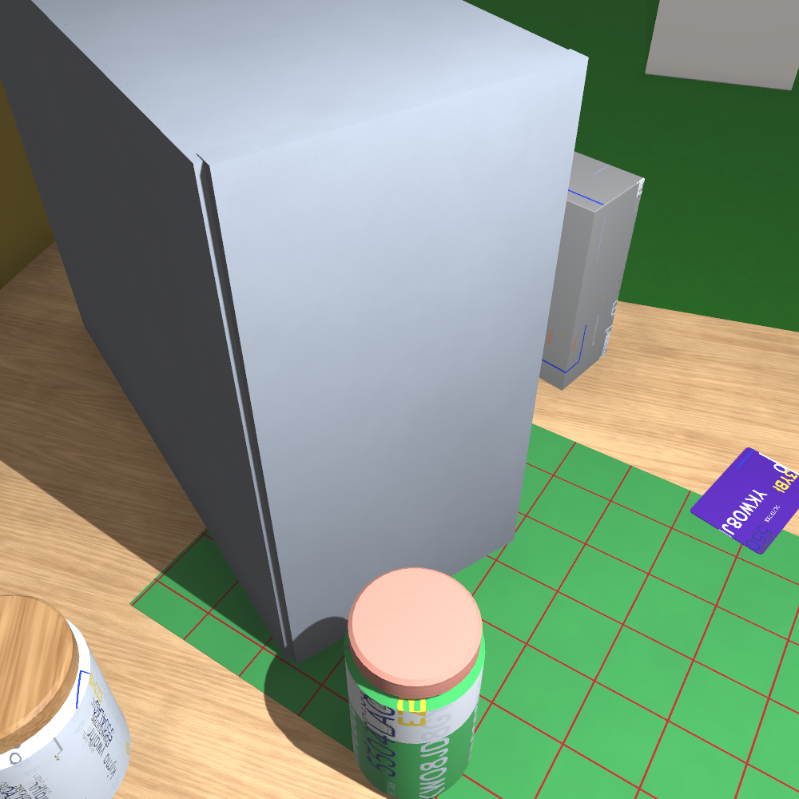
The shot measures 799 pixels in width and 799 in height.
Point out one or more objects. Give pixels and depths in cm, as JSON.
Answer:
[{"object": "jar", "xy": [414, 681], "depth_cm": 34.8}]

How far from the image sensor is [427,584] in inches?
15.06

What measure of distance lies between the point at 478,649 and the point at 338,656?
6.08 inches

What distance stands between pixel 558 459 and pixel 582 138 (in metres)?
2.003

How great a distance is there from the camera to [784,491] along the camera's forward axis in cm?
58.4

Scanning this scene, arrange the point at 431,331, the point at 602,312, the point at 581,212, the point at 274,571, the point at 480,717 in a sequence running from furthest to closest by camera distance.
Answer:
the point at 602,312 → the point at 581,212 → the point at 480,717 → the point at 274,571 → the point at 431,331

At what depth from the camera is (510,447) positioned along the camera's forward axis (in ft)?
1.575

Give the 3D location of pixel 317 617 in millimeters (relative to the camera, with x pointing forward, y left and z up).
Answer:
(470, 47, -125)

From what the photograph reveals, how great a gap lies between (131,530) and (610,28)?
9.969 feet

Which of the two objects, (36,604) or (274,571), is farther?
(274,571)

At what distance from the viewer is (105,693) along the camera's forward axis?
412 mm

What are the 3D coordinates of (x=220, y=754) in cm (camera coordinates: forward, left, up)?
(45.1, 9.8, -19.5)

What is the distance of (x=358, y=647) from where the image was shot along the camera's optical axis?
35.9 centimetres

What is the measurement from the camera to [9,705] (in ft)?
1.167

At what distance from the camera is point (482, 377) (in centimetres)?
42.3

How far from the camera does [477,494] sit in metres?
0.490

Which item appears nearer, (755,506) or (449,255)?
(449,255)

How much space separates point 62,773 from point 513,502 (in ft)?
0.951
